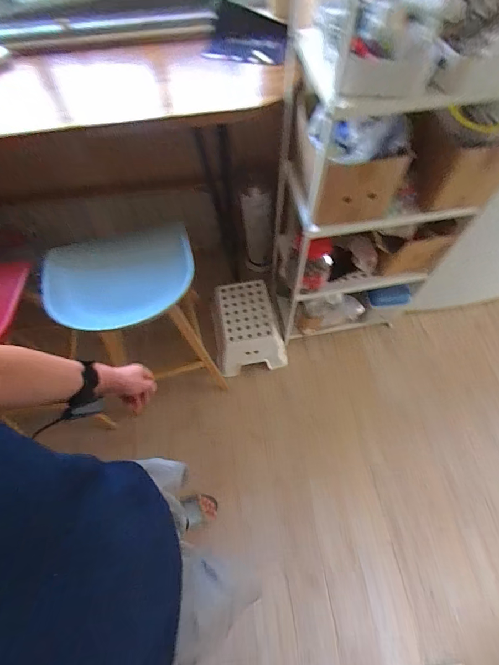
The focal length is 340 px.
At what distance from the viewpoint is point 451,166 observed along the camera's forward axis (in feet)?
2.926

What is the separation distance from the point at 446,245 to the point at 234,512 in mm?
1400

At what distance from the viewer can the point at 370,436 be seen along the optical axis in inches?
64.85

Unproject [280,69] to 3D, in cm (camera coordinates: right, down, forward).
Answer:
(9.6, -80.5, 105.0)

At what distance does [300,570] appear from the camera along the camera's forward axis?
1.415m

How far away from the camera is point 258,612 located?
1350 mm

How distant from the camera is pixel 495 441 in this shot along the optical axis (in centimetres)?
173.8

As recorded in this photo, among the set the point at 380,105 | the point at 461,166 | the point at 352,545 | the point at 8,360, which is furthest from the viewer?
the point at 352,545

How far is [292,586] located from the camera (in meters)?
1.383

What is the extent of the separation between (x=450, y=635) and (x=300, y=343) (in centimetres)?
122.5

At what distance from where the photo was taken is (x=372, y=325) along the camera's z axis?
1736 mm

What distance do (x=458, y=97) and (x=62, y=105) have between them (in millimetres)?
1478

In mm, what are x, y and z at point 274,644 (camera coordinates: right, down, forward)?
(95, 1175, 1291)

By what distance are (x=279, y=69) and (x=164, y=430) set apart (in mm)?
1536

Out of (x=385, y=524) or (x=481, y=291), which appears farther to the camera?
(x=481, y=291)

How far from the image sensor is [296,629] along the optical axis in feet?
4.261

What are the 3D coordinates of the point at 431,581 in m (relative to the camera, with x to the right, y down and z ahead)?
(0.709, 0.970, 1.335)

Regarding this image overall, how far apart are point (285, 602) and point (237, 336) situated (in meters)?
1.093

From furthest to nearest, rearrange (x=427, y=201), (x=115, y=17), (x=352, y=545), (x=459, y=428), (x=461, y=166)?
(x=459, y=428), (x=352, y=545), (x=115, y=17), (x=427, y=201), (x=461, y=166)

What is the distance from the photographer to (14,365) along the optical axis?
505 mm

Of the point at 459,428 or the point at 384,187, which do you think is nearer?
the point at 384,187

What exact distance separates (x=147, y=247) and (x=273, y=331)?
0.672 metres

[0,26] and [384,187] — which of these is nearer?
[384,187]
